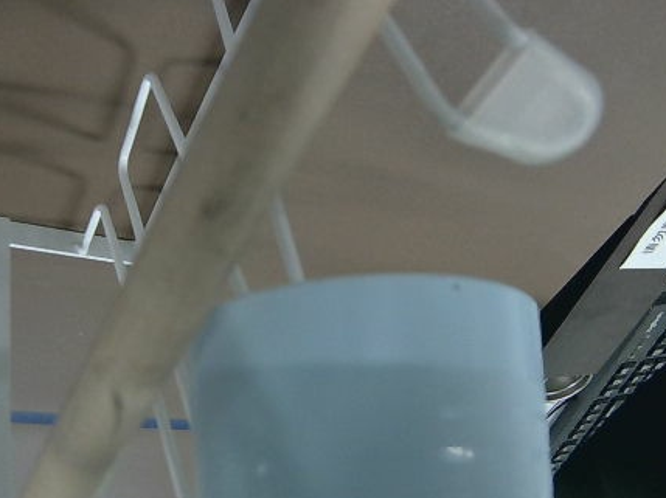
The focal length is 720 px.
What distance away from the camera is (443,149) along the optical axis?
0.340 m

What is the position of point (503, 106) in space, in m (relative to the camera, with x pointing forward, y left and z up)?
(0.118, -0.028, 0.023)

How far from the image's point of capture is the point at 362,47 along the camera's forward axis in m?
0.082

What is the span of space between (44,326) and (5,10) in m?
0.162

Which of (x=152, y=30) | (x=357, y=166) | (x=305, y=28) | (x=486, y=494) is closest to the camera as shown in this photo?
(x=305, y=28)

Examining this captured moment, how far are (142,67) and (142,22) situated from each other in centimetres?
1.8

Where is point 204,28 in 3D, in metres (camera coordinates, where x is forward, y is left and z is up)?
(0.259, 0.047, 0.080)

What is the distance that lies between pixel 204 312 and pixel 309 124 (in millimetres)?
35

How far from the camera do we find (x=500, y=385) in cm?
11.5

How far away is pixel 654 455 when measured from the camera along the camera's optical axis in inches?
19.71

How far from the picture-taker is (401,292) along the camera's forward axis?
0.368ft

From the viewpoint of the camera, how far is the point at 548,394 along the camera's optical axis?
0.673 m

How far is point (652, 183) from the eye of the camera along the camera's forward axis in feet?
1.331

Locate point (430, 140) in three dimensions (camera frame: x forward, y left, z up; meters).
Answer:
(0.333, -0.045, 0.050)

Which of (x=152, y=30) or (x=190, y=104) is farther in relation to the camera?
(x=190, y=104)

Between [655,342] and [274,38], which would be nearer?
[274,38]

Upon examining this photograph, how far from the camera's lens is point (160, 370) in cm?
11.1

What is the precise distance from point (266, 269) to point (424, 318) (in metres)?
0.255

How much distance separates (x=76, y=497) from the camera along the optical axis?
0.129 metres

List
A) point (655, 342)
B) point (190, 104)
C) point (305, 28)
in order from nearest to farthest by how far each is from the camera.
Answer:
point (305, 28) → point (190, 104) → point (655, 342)

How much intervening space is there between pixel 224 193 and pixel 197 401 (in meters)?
0.049

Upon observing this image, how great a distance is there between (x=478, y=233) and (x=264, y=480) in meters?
0.298

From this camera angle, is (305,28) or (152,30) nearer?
(305,28)
